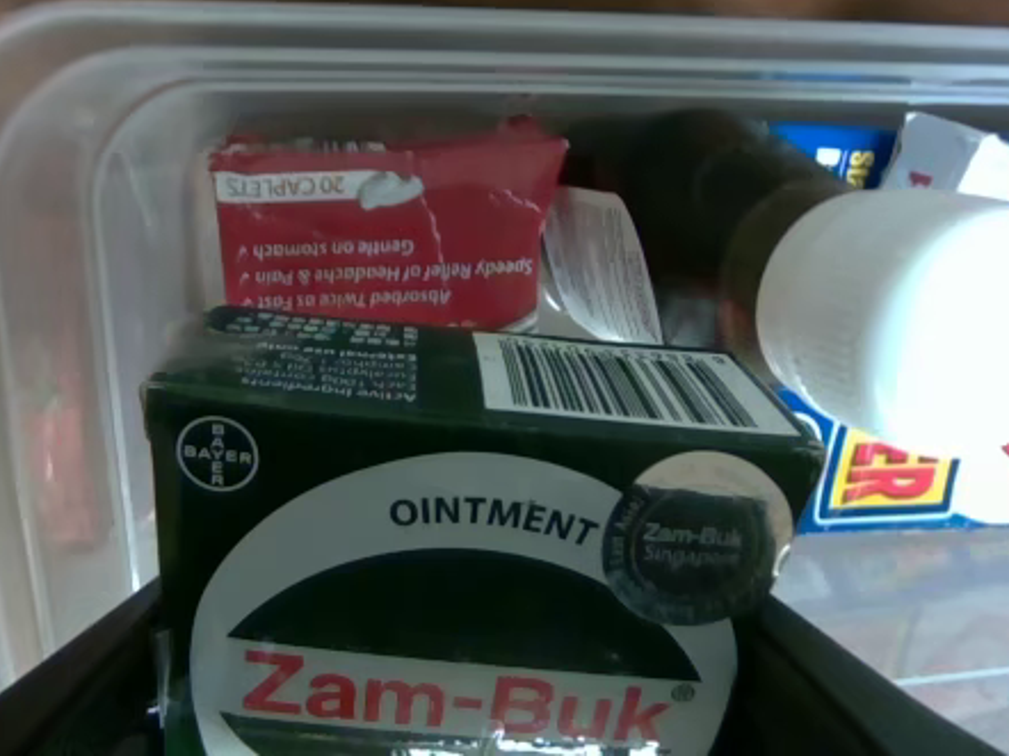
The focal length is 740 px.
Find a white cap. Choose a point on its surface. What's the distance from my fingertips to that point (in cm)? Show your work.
Where the fingertips would meet: at (421, 610), depth ≈ 9.5 cm
White cap: at (957, 309), depth ≈ 7.7 cm
Ahead = object depth − fingertip depth = 7.7 − 9.5 = -1.8 cm
Right of the fingertips ≈ 5.7 cm
Down from the fingertips ≈ -3.8 cm
Straight-line distance = √(ahead² + right² + down²) = √((-1.8)² + 5.7² + (-3.8)²) = 7.1 cm
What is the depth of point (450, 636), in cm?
7.1
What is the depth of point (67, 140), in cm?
16.5
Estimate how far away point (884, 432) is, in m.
0.084
